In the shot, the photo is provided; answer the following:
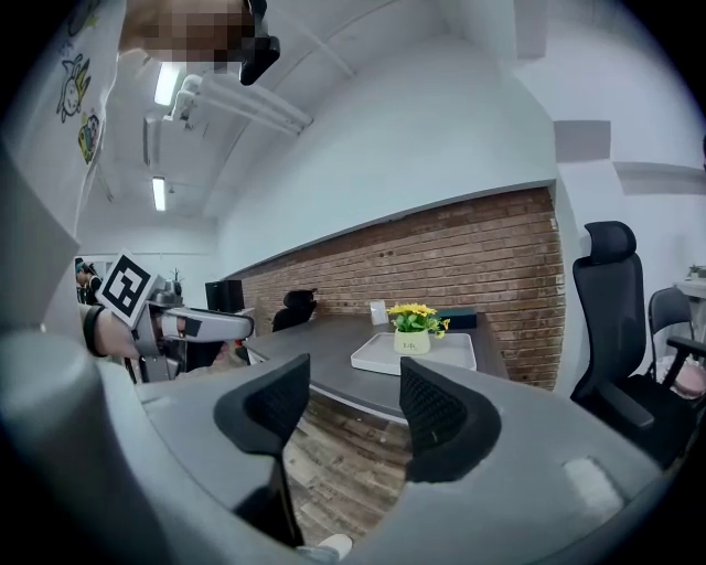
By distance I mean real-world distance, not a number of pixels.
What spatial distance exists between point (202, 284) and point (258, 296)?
8.083 ft

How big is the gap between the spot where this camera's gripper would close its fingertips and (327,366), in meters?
0.509

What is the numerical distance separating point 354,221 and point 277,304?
155.6 centimetres

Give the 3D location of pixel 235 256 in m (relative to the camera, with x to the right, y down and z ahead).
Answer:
(-2.131, -0.412, 2.668)

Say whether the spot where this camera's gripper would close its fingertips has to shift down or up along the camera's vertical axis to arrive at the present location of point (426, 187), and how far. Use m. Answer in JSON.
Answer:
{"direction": "up", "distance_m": 0.581}

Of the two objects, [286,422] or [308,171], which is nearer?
[286,422]

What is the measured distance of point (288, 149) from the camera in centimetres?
161.1

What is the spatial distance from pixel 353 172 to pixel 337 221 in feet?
1.272

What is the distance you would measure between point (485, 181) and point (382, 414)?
3.525ft

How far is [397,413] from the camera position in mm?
300

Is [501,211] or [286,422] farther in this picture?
[501,211]

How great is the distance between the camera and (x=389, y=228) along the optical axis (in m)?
1.129

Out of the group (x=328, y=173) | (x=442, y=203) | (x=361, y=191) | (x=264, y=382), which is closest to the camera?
(x=264, y=382)

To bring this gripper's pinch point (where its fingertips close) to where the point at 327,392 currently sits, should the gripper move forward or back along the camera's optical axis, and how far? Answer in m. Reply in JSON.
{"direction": "forward", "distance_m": 0.320}

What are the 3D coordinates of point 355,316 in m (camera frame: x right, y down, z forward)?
(0.024, 0.292, 1.301)

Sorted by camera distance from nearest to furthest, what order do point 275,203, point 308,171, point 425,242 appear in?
point 425,242 → point 308,171 → point 275,203

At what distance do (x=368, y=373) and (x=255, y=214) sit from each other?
248.4cm

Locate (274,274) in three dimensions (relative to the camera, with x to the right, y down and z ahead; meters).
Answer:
(-1.036, -0.066, 2.085)

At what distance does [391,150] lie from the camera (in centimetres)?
93.9

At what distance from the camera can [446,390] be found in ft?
0.185

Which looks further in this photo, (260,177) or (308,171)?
(260,177)

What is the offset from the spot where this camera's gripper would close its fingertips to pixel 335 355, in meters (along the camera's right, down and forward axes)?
(-0.059, 0.250, 0.516)

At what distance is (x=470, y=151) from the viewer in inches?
26.35

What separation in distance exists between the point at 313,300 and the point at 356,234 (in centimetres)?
78.2

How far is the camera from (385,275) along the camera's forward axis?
1.174 metres

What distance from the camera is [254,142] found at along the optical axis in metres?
1.777

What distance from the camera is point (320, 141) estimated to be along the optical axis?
1.305 meters
